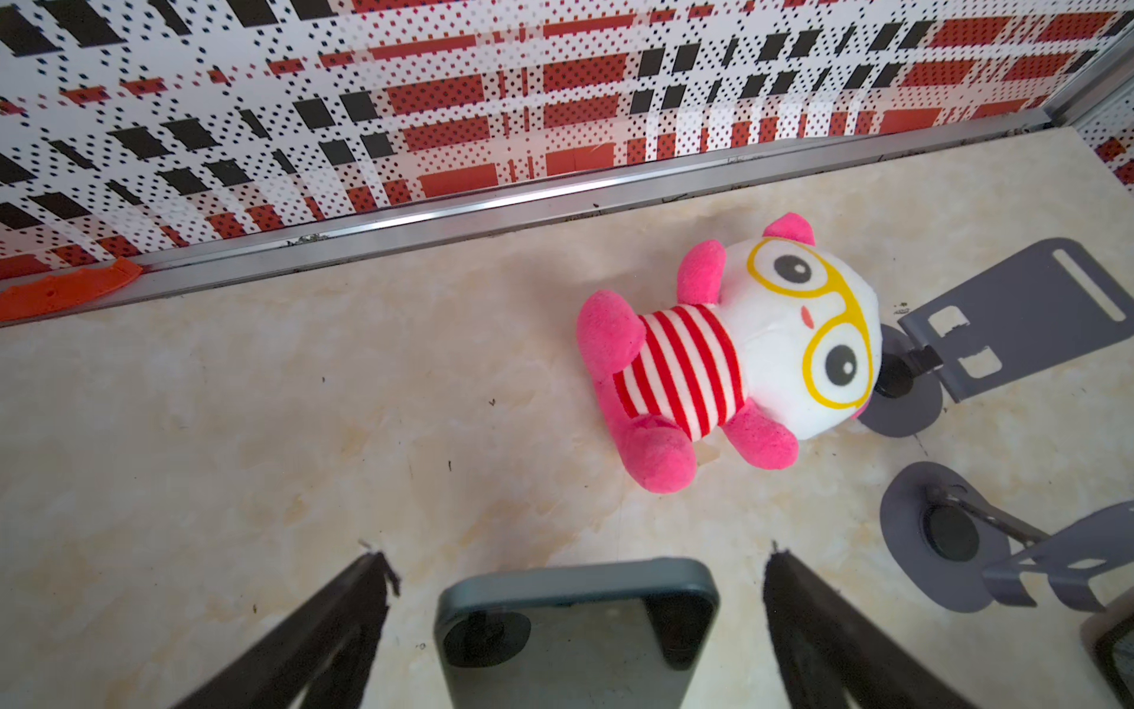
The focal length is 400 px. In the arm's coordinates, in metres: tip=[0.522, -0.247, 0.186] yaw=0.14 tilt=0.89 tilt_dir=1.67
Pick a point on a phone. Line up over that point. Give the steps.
Phone: pixel (576, 627)
Going straight down, the gripper lands at: (572, 581)
Gap right in the picture ≈ 0.001 m
Gap up in the picture ≈ -0.009 m
Picture right, in the arm's axes = (cos(yaw), sin(yaw)) = (cos(0.14), sin(0.14)) = (0.990, 0.140)
Picture up, in the arm's axes = (-sin(yaw), cos(yaw)) = (-0.140, 0.990)
Move = gap right * picture right + gap up * picture up = 0.001 * (0.990, 0.140) + (-0.009) * (-0.140, 0.990) = (0.002, -0.009) m
New position = tip + move = (0.522, -0.247) + (0.002, -0.009) = (0.524, -0.256) m
Distance to move = sqrt(0.002^2 + (-0.009)^2) = 0.009 m
Lined up to begin with (within 0.02 m)? 0.009 < 0.02, so yes
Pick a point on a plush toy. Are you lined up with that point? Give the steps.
Plush toy: pixel (730, 356)
Going straight down, the gripper lands at: (572, 581)
Gap right in the picture ≈ 0.096 m
Gap up in the picture ≈ 0.099 m
Picture right, in the arm's axes = (cos(yaw), sin(yaw)) = (cos(0.14), sin(0.14)) = (0.990, 0.140)
Picture up, in the arm's axes = (-sin(yaw), cos(yaw)) = (-0.140, 0.990)
Move = gap right * picture right + gap up * picture up = 0.096 * (0.990, 0.140) + 0.099 * (-0.140, 0.990) = (0.081, 0.111) m
New position = tip + move = (0.522, -0.247) + (0.081, 0.111) = (0.603, -0.136) m
Distance to move = sqrt(0.081^2 + 0.111^2) = 0.137 m
Lined up (within 0.02 m)? 0.137 >= 0.02, so no
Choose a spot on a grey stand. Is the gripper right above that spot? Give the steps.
Grey stand: pixel (1031, 314)
Going straight down, the gripper lands at: (572, 581)
Gap right in the picture ≈ 0.259 m
Gap up in the picture ≈ 0.114 m
Picture right, in the arm's axes = (cos(yaw), sin(yaw)) = (cos(0.14), sin(0.14)) = (0.990, 0.140)
Picture up, in the arm's axes = (-sin(yaw), cos(yaw)) = (-0.140, 0.990)
Move = gap right * picture right + gap up * picture up = 0.259 * (0.990, 0.140) + 0.114 * (-0.140, 0.990) = (0.240, 0.149) m
New position = tip + move = (0.522, -0.247) + (0.240, 0.149) = (0.762, -0.098) m
Distance to move = sqrt(0.240^2 + 0.149^2) = 0.282 m
Lined up (within 0.02 m)? 0.282 >= 0.02, so no
